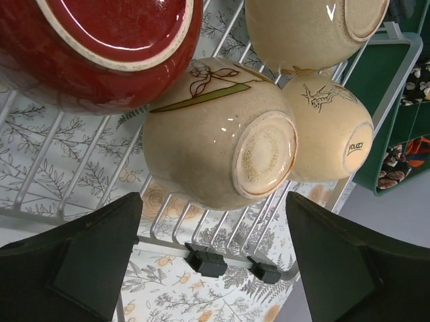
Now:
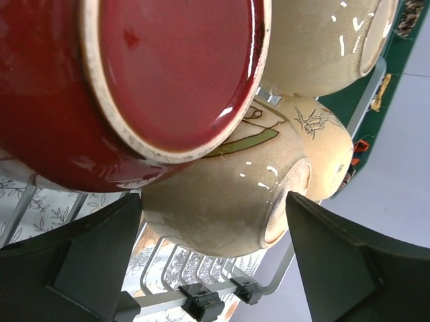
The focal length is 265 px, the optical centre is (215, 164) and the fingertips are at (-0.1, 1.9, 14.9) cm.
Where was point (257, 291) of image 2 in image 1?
[274, 271]
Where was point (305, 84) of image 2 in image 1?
[298, 54]
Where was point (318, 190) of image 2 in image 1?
[326, 163]
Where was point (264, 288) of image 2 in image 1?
[284, 272]
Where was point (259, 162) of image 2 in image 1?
[225, 108]
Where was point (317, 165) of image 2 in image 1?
[322, 136]
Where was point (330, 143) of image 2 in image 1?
[338, 116]
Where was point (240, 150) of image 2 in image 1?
[211, 99]
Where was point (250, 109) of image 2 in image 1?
[224, 69]
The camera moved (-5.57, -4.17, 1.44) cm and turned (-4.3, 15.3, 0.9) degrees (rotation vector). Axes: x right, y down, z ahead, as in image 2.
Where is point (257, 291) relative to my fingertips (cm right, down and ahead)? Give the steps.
Same point in image 1: (274, 271)
Lens distortion: small
Corrected for the turn = (274, 271) rotated by (4.3, -15.3, -0.9) degrees = (203, 246)
Disparity in x = 203 - 257 = -54 px
Pixels from centre = 203 - 215 = -12 px
Depth = (focal length · move right - pixels from centre · move ahead) / disparity = (265 · (-5.57) - (-12) · 1.44) / (-54) = (-1476.05 - (-17.28)) / (-54) = -1458.77 / (-54) = 27.0 cm
Right of the camera ≈ 4.4 cm
Down from the camera ≈ 13.1 cm
From the fingertips = (right, down, depth) - fingertips = (4.4, 13.1, 27.0) - (-0.1, 1.9, 14.9) = (4.5, 11.2, 12.1) cm
If I closed now, would that point be between the fingertips? no
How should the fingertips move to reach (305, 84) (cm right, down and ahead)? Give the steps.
Same point in image 1: (298, 54)
Lens distortion: small
Corrected for the turn = (298, 54) rotated by (4.3, -15.3, -0.9) degrees = (224, 35)
Disparity in x = 224 - 305 = -81 px
Pixels from centre = 224 - 215 = 9 px
Depth = (focal length · move right - pixels from centre · move ahead) / disparity = (265 · (-5.57) - 9 · 1.44) / (-81) = (-1476.05 - 12.96) / (-81) = -1489.01 / (-81) = 18.4 cm
Right of the camera = (x - centre x) · depth / focal length = (305 - 215) · 18.4 / 265 = 6.2 cm
Down from the camera = (y - centre y) · depth / focal length = (84 - 164) · 18.4 / 265 = -5.6 cm
From the fingertips = (right, down, depth) - fingertips = (6.2, -5.6, 18.4) - (-0.1, 1.9, 14.9) = (6.3, -7.5, 3.5) cm
If I closed now, would that point be between the fingertips? no
